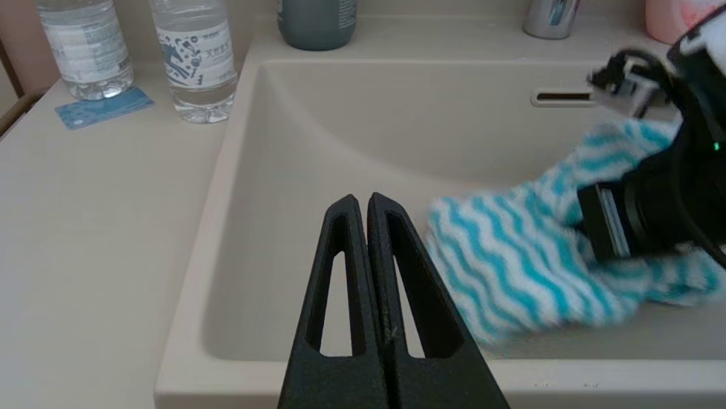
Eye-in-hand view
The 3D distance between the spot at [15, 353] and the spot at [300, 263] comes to 18.5 cm.
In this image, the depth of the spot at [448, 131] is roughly 47.2 cm.
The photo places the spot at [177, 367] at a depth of 18.5 cm.
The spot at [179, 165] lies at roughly 38.9 cm from the camera.
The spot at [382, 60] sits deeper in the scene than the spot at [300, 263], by 9.3 cm.
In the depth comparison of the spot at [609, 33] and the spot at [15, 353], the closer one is the spot at [15, 353].
